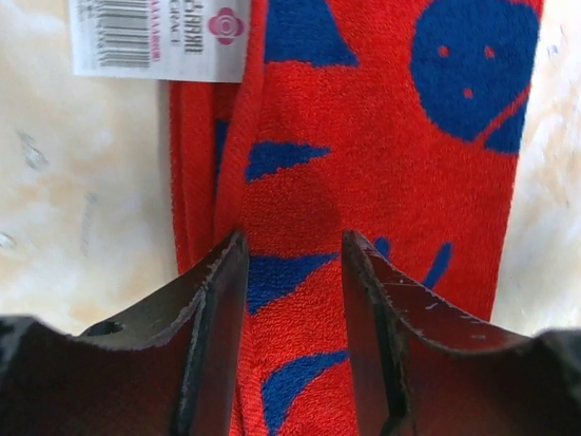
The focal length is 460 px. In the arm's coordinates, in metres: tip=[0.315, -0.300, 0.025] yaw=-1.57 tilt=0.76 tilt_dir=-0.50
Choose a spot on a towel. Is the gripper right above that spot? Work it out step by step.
Towel: pixel (361, 137)
Spot straight below the gripper: (292, 241)
Gap right in the picture: about 0.024 m
Gap up in the picture: about 0.034 m
Picture right, in the arm's axes = (cos(yaw), sin(yaw)) = (cos(-1.57), sin(-1.57)) = (0.001, -1.000)
Picture up, in the arm's axes = (-sin(yaw), cos(yaw)) = (1.000, 0.001)
Move = gap right * picture right + gap up * picture up = 0.024 * (0.001, -1.000) + 0.034 * (1.000, 0.001) = (0.034, -0.024) m
Target = tip + move = (0.315, -0.300) + (0.034, -0.024) = (0.349, -0.324) m
Length of the move = sqrt(0.034^2 + (-0.024)^2) = 0.042 m
Lined up (within 0.02 m)? 0.042 >= 0.02, so no
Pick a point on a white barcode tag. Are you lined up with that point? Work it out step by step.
White barcode tag: pixel (158, 8)
Spot straight below the gripper: (292, 241)
Gap right in the picture: about -0.037 m
Gap up in the picture: about 0.071 m
Picture right, in the arm's axes = (cos(yaw), sin(yaw)) = (cos(-1.57), sin(-1.57)) = (0.001, -1.000)
Picture up, in the arm's axes = (-sin(yaw), cos(yaw)) = (1.000, 0.001)
Move = gap right * picture right + gap up * picture up = -0.037 * (0.001, -1.000) + 0.071 * (1.000, 0.001) = (0.071, 0.037) m
Target = tip + move = (0.315, -0.300) + (0.071, 0.037) = (0.386, -0.263) m
Length of the move = sqrt(0.071^2 + 0.037^2) = 0.080 m
Lined up (within 0.02 m)? 0.080 >= 0.02, so no
